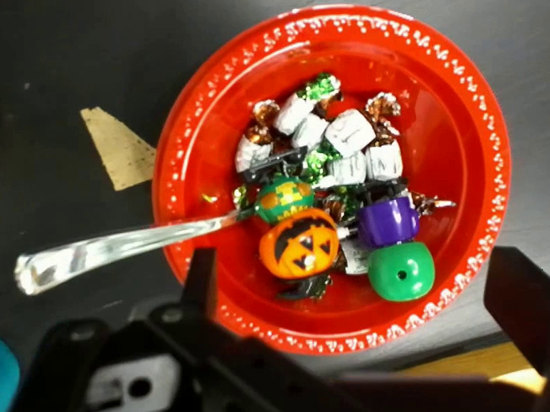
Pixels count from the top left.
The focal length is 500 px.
Distance (pixel (247, 196), the red bowl near (440, 146)) (centimeters): 11
straight-line distance pixel (503, 408) to the shiny utensil handle near (123, 245) (centimeters): 14
excess range of pixel (178, 289) relative to the shiny utensil handle near (123, 245) (centimeters): 11
the red bowl near (440, 146) distance from lens (centimeters): 27
depth at pixel (247, 196) (centimeters): 27
pixel (503, 408) depth (from camera) (centimeters): 9
